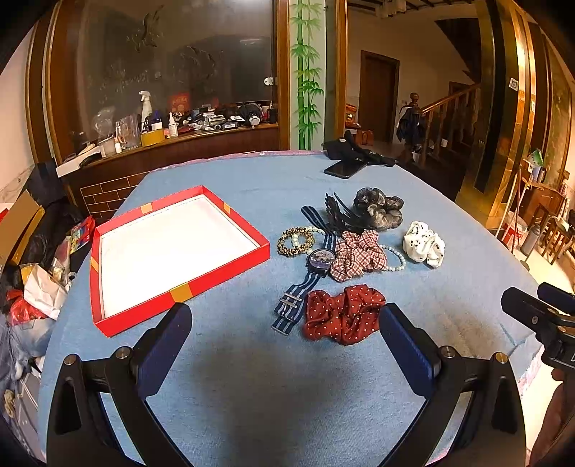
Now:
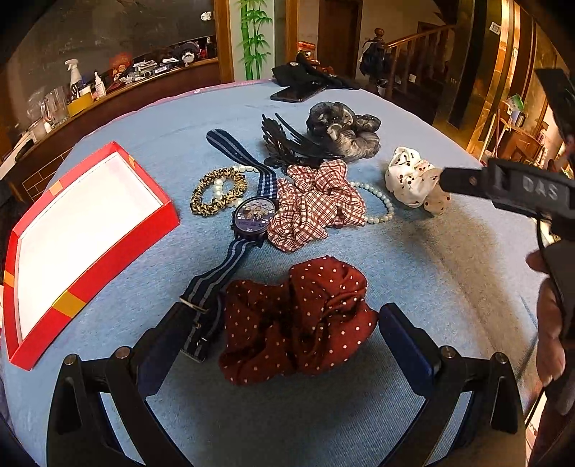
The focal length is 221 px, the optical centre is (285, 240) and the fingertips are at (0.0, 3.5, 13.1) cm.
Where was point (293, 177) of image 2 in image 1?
[345, 239]
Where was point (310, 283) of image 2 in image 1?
[355, 294]
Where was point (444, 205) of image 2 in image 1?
[440, 260]
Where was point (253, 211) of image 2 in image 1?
[321, 256]
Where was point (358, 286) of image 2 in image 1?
[380, 300]
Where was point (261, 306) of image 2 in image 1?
[329, 302]
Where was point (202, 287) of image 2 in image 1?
[298, 289]
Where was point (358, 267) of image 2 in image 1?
[380, 292]
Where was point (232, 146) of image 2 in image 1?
[315, 217]
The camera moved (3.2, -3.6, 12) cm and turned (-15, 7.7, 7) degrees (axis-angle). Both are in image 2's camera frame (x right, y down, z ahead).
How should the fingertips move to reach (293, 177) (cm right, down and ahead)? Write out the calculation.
In image 1: (345, 239)
Lens distortion: too large to triangulate
Depth by eye ≈ 18.2 cm
Right of the camera = (x - centre x) * depth / focal length = (293 - 285) * 18.2 / 221 = 0.7 cm
Down from the camera = (y - centre y) * depth / focal length = (177 - 240) * 18.2 / 221 = -5.2 cm
Offset = (right, down, depth) - fingertips = (0.7, -5.2, 18.2) - (0.0, 3.5, 13.1) = (0.7, -8.7, 5.1) cm
Between the fingers? no
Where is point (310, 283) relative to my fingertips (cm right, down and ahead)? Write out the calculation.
In image 1: (355, 294)
Lens distortion: small
Without the rotation = (355, 294) rotated by (15, -7.7, -7) degrees = (324, 228)
Parallax in y = 228 - 283 = -55 px
Pixels from centre = 228 - 240 = -12 px
Depth = (focal length * move down - pixels from centre * move ahead) / parallax = (221 * (-3.6) - (-12) * 12) / (-55) = (-795.6 - (-144)) / (-55) = -651.6 / (-55) = 11.8 cm
Right of the camera = (x - centre x) * depth / focal length = (310 - 285) * 11.8 / 221 = 1.3 cm
Down from the camera = (y - centre y) * depth / focal length = (283 - 240) * 11.8 / 221 = 2.3 cm
Offset = (right, down, depth) - fingertips = (1.3, 2.3, 11.8) - (0.0, 3.5, 13.1) = (1.3, -1.2, -1.3) cm
Between the fingers? maybe
